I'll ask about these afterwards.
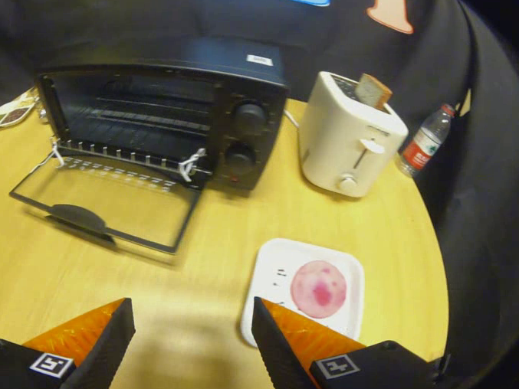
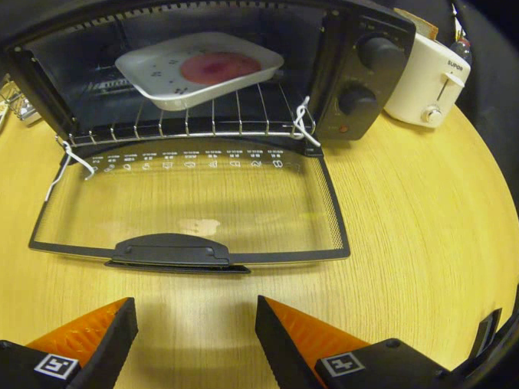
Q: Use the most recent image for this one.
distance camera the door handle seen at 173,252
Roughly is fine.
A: 150 millimeters.
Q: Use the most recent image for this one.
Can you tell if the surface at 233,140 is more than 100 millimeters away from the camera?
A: Yep.
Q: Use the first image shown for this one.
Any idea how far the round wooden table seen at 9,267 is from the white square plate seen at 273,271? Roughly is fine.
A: 333 millimeters.
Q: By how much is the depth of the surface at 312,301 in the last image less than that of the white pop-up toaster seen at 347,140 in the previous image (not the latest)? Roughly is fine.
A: 174 millimeters.
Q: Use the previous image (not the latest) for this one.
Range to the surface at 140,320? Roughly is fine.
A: 194 millimeters.
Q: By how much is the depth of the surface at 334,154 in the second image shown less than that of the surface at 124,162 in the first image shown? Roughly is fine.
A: 88 millimeters.
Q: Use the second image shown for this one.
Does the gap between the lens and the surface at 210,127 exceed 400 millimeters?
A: Nope.
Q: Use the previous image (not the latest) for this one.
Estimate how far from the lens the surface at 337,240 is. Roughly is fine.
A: 343 millimeters.
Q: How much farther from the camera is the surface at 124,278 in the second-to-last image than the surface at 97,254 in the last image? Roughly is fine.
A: 81 millimeters.
